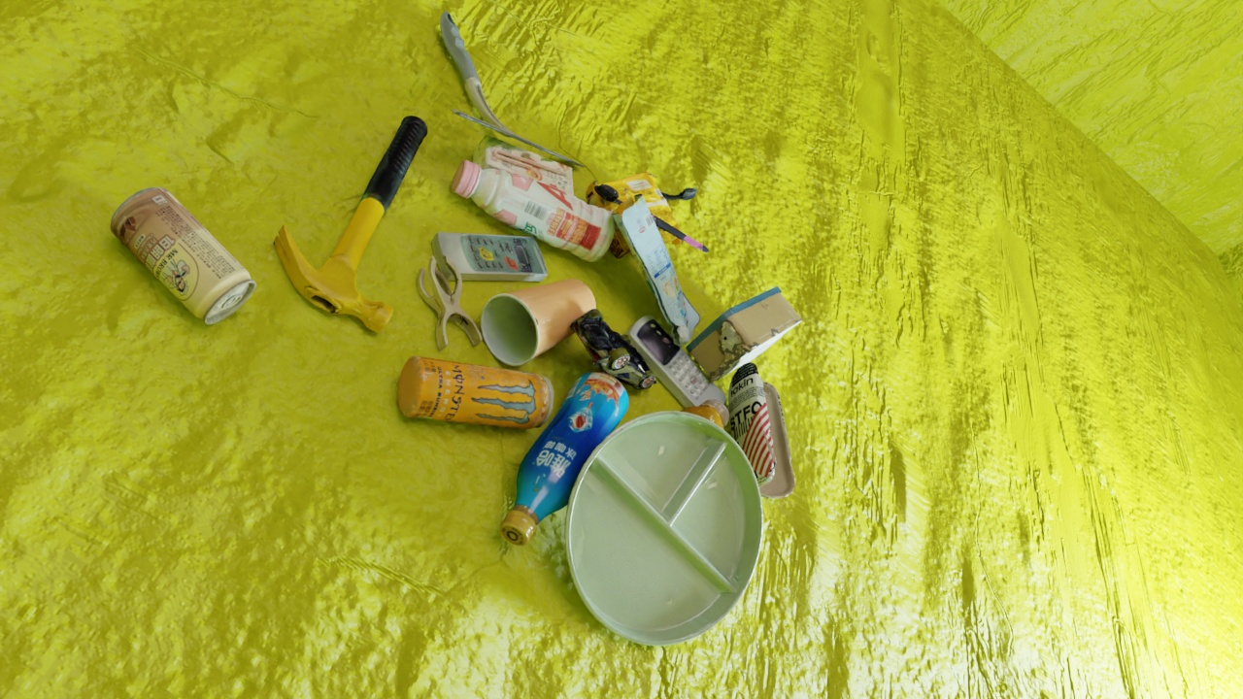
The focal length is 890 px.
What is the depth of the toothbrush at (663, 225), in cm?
116.1
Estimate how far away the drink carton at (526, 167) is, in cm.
110.0
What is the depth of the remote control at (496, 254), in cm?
101.2
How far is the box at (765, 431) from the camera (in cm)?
108.8
